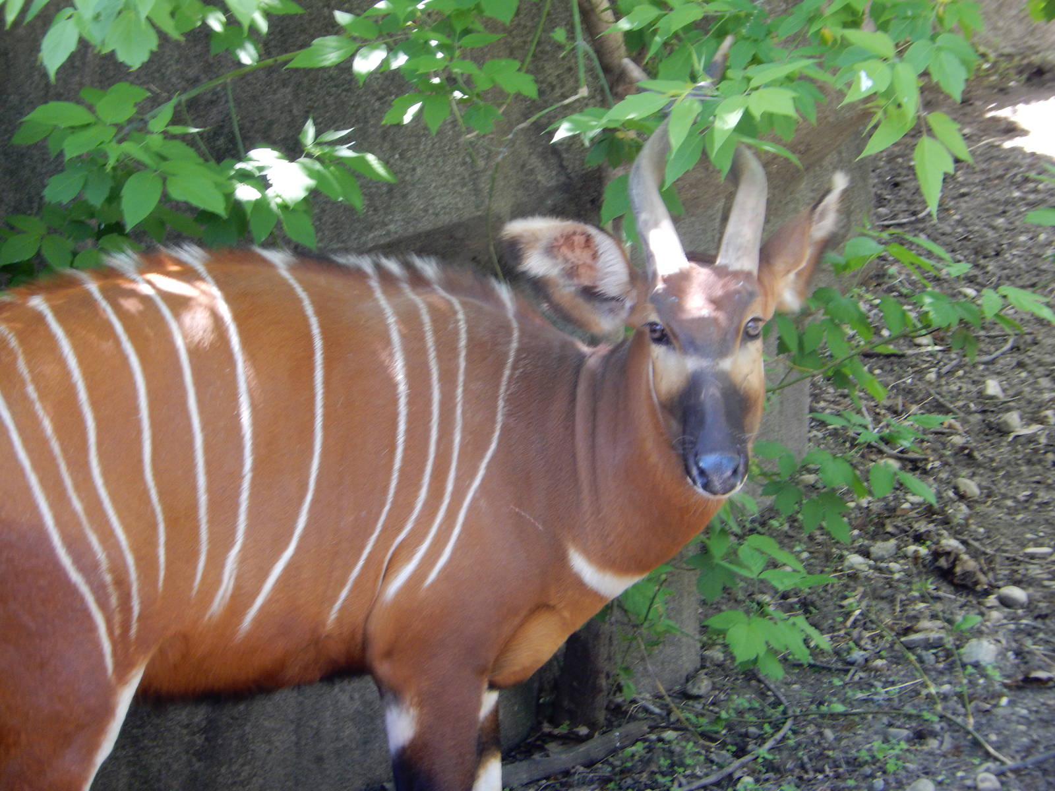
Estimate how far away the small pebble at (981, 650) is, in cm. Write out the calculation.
Edges: (959, 651), (998, 651)
Real size: about 6.0 cm
Apparent size = 998 - 959 = 39 px
Focal length: about 8150 px
Distance from the camera = focal length * real size / apparent size = 8150 * 6.0 / 39 = 1253.8 cm
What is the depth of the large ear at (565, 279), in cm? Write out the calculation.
Edges: (507, 222), (622, 333)
Real size: about 22.5 cm
Apparent size = sqrt((622 - 507)^2 + (333 - 222)^2) = 160 px
Distance from the camera = focal length * real size / apparent size = 8150 * 22.5 / 160 = 1146.1 cm
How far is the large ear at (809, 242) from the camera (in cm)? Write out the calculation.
Edges: (836, 171), (774, 311)
Real size: about 22.2 cm
Apparent size = sqrt((836 - 774)^2 + (311 - 171)^2) = 153 px
Distance from the camera = focal length * real size / apparent size = 8150 * 22.2 / 153 = 1182.5 cm
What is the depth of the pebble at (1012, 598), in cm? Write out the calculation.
Edges: (996, 597), (1028, 597)
Real size: about 5.4 cm
Apparent size = 1028 - 996 = 32 px
Distance from the camera = focal length * real size / apparent size = 8150 * 5.4 / 32 = 1375.3 cm
